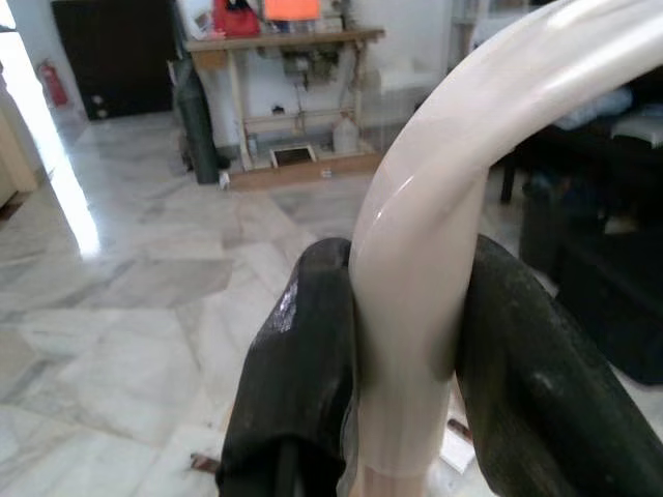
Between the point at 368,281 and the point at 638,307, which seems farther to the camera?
the point at 638,307

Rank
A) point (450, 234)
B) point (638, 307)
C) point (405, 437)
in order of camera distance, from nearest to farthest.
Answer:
point (450, 234) → point (405, 437) → point (638, 307)

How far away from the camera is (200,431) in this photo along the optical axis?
97.9 centimetres

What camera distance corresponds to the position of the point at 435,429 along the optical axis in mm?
97

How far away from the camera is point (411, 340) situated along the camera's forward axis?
2.88 inches

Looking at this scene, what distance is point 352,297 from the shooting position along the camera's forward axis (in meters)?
0.072

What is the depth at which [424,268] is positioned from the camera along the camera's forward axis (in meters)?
0.065

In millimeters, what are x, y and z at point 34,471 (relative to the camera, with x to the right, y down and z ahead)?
(-648, 498, 914)

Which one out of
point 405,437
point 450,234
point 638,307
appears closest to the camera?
point 450,234

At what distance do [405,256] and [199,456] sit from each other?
40.41 inches

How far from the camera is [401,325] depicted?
0.071 metres

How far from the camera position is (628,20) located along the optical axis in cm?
7.8

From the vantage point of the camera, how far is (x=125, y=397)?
1.069 m

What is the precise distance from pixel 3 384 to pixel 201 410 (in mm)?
571

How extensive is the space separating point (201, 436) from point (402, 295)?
41.30 inches

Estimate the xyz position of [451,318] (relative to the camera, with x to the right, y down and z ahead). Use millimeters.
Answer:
(21, 13, 73)

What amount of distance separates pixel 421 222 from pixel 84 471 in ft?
3.697

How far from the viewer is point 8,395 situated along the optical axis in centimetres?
109.2

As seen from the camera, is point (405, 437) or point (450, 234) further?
point (405, 437)

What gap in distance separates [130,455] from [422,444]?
1.052 meters

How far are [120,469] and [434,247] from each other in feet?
3.564

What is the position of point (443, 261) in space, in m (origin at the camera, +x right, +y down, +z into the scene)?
(0.017, 0.003, 0.065)
